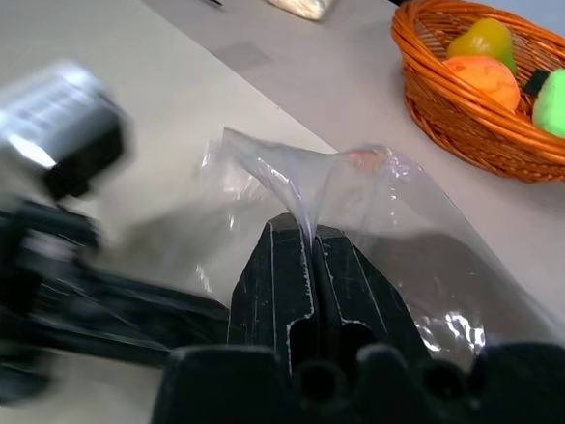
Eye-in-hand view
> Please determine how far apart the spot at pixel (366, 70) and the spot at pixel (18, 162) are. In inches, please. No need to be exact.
Somewhere around 15 in.
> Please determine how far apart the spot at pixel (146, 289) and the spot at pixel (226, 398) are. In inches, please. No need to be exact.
Somewhere around 3 in.
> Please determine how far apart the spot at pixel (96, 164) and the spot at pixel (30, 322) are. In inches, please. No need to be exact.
Somewhere around 2 in.
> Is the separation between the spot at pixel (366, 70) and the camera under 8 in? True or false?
False
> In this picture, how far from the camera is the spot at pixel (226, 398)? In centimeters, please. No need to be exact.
5 cm or so.
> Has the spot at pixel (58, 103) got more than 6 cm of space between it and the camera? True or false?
True
